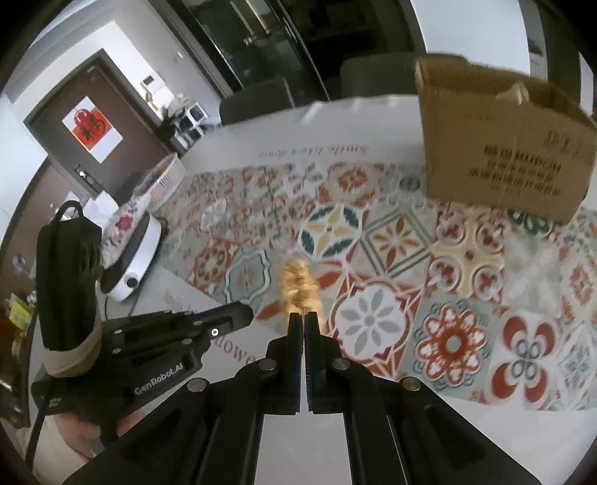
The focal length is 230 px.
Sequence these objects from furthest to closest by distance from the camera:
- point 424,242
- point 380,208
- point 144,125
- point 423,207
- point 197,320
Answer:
point 144,125 → point 380,208 → point 423,207 → point 424,242 → point 197,320

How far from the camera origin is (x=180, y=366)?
0.087 metres

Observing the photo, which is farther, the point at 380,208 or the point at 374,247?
the point at 380,208

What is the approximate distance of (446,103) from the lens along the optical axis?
143 mm

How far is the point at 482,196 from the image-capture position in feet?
0.683

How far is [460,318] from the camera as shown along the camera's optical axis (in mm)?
180

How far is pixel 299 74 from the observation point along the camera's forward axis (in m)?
1.214

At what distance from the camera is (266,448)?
18.5 cm

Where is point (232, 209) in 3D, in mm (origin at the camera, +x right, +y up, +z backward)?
(-136, 92, -428)

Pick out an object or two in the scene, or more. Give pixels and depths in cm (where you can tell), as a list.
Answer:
- white wire basket (164, 183)
- waffles (300, 285)
- white appliance (131, 254): 41.9 cm

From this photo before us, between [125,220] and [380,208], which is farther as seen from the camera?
[125,220]

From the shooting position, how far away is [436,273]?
21.4 centimetres

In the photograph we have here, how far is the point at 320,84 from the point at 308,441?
1.719m

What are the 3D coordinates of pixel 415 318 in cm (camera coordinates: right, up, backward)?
(11.2, -6.1, -20.2)

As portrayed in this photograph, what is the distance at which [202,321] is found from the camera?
0.139 m

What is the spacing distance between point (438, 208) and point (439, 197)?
0.048 ft

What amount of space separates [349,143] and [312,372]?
41.7 cm

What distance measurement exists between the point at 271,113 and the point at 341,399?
81.4cm
